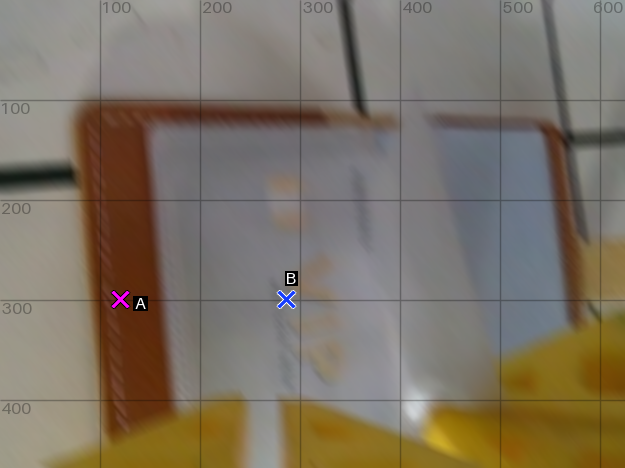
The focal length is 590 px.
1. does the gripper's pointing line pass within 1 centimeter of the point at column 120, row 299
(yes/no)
No
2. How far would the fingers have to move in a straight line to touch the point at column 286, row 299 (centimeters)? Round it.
4 centimeters
